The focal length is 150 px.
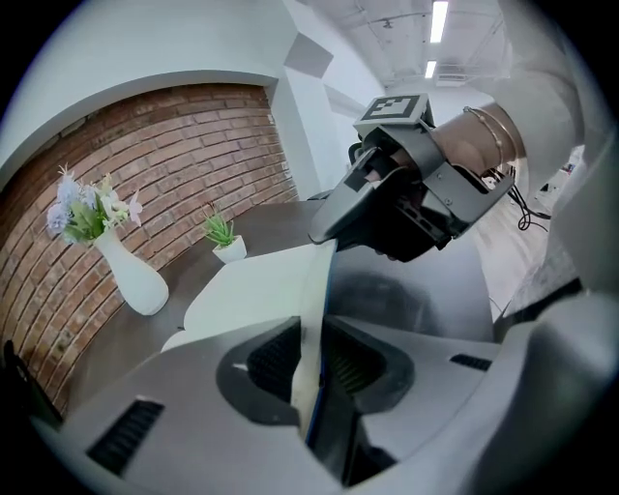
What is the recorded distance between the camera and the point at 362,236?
14.2 cm

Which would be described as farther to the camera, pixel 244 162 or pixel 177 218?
pixel 244 162

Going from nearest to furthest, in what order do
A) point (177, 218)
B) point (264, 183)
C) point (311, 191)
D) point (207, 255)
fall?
point (207, 255), point (177, 218), point (264, 183), point (311, 191)

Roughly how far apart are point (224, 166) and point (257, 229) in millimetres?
422

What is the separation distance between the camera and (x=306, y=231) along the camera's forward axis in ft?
1.096

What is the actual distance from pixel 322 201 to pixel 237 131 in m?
0.589

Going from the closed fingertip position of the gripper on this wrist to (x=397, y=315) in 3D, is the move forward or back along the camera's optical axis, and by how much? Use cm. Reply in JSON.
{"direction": "forward", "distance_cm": 1.9}

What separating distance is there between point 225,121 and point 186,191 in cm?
39.7

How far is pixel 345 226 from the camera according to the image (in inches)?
5.23

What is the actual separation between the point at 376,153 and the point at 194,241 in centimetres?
68.6

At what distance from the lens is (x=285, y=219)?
0.432 metres

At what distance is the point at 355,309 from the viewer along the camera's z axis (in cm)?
14.9

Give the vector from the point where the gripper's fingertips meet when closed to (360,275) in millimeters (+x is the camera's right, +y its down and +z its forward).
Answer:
(59, -16, 78)

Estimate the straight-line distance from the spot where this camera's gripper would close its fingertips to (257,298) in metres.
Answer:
0.073

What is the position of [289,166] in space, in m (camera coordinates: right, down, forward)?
(-0.133, -0.526, 0.877)

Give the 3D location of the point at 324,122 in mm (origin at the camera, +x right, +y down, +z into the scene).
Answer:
(94, -817, 779)

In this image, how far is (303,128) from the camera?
26.46 inches

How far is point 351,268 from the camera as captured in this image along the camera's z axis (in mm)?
203

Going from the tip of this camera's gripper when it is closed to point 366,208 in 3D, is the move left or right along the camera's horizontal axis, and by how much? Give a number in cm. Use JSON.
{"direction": "right", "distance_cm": 4.0}

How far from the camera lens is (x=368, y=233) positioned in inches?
5.47

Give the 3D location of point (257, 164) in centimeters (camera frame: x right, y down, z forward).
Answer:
(-28.4, -44.7, 70.5)

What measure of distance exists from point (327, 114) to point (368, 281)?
1131 millimetres

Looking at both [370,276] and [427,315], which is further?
[370,276]

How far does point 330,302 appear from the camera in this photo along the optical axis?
0.168 m

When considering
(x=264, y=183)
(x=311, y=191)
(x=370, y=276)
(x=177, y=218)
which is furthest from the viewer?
(x=311, y=191)

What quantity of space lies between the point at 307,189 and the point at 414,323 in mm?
931

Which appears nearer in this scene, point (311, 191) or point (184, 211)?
point (184, 211)
